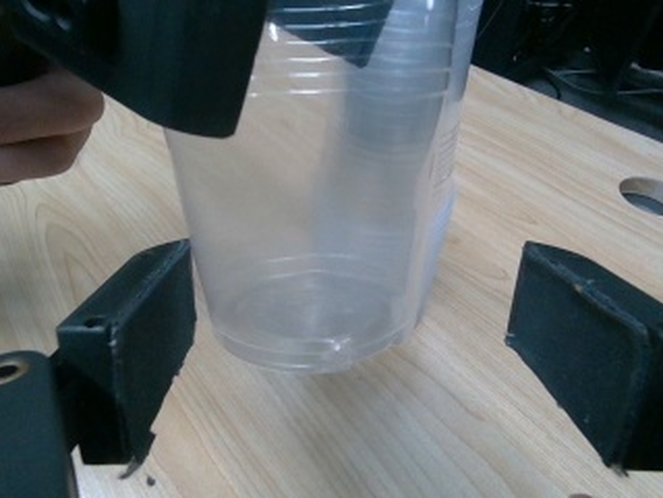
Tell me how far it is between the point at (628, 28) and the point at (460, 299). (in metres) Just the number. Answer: 1.663
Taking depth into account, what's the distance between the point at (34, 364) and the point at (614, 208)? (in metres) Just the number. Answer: 0.395
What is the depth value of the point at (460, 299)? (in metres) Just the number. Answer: 0.289
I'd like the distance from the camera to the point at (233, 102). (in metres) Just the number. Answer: 0.065
